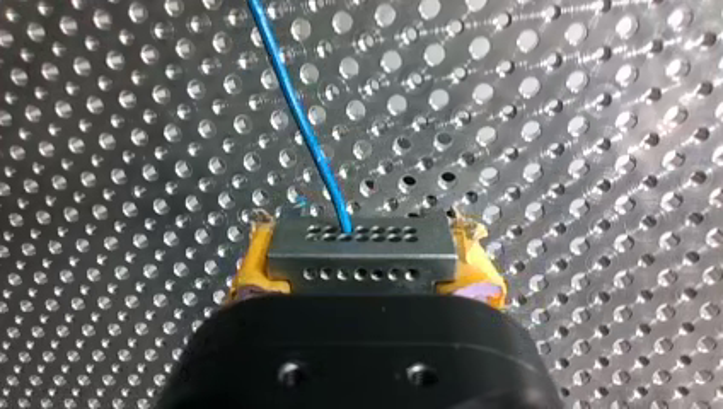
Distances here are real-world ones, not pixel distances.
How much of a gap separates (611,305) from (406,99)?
0.15 meters

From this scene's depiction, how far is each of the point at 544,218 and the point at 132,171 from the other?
0.22 m

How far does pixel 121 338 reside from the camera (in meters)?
0.33

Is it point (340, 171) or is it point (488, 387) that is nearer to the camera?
point (488, 387)

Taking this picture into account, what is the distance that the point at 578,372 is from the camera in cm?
27.9

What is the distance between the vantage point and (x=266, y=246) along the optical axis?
0.421 ft

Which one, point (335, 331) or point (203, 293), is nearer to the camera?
point (335, 331)

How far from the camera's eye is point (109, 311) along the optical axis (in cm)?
32.4

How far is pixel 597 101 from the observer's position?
22.9 centimetres

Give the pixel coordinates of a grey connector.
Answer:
[358,247]

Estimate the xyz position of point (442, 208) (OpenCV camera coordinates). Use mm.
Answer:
(42, -1, 258)

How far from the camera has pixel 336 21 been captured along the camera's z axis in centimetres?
23.3

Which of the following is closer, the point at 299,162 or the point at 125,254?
the point at 299,162

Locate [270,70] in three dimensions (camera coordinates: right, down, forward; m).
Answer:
(-0.043, -0.067, 0.246)

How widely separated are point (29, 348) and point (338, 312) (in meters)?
0.36

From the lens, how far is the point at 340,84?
244 millimetres

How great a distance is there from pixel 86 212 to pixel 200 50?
0.406ft

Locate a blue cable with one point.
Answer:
(299, 109)

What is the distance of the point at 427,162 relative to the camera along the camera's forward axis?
0.25 m
